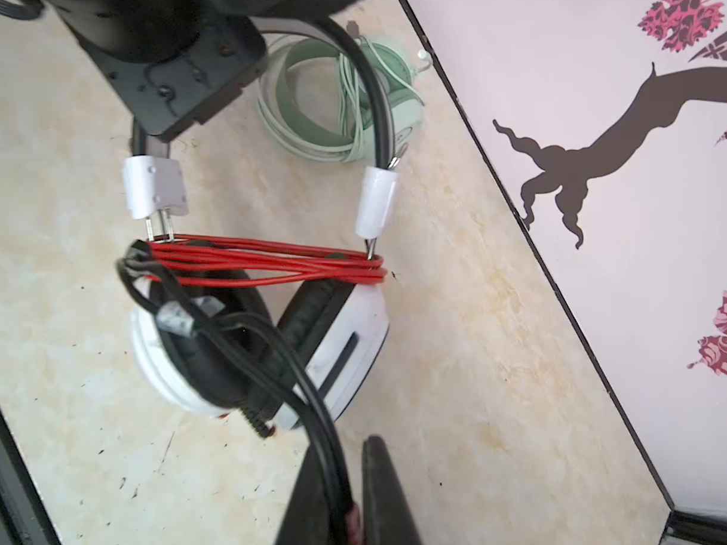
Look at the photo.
Q1. Compared with the black lead at (325, 441), is the white-and-black headphones at (348, 338) closer to the camera? (yes/no)
A1. No

Q2. The spot at (554, 149) is how far from the camera?
A2. 26.4 inches.

Q3. The spot at (72, 14) and the worktop at (441, 387): distance?
A3. About 20.6 inches apart.

